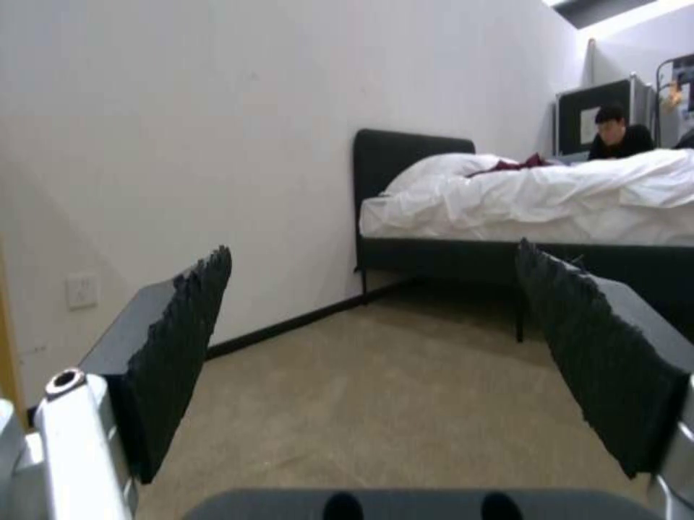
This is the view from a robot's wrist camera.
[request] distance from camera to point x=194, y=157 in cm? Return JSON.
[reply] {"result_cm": 156.1}
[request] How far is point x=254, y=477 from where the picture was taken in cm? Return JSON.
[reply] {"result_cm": 89.9}
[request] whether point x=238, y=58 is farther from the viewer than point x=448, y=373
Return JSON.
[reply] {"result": true}
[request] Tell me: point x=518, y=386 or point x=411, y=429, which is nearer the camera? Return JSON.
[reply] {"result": "point x=411, y=429"}
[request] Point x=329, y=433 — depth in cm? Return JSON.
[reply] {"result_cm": 103.5}
